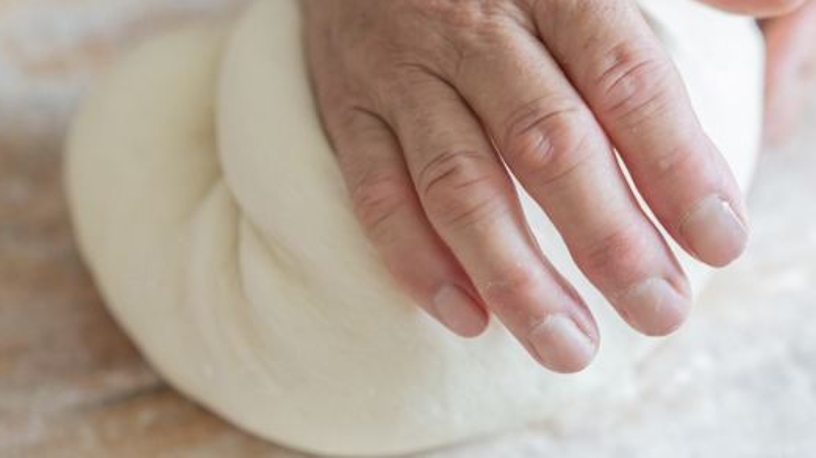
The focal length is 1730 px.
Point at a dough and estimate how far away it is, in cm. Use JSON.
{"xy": [296, 246], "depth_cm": 45.0}
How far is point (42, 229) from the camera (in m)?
0.551
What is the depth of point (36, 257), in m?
0.542
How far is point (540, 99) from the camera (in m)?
0.416
